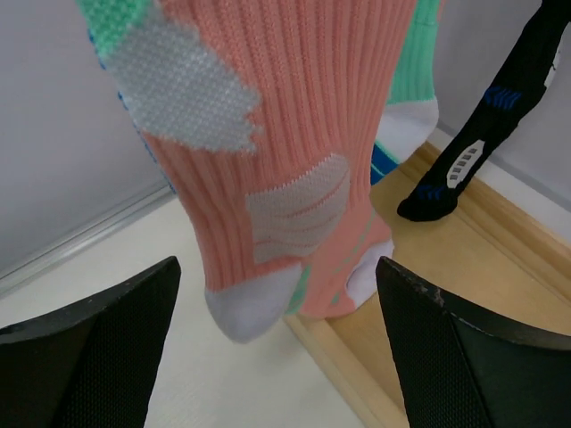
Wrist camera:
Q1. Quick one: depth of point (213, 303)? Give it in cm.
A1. 13.7 centimeters

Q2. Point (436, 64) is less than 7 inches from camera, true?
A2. no

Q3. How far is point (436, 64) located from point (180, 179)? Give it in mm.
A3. 476 millimeters

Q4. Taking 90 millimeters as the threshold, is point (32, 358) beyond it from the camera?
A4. no

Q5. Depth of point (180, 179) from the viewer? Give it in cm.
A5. 9.3 centimeters

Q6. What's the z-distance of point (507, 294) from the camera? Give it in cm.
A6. 33.2 centimeters

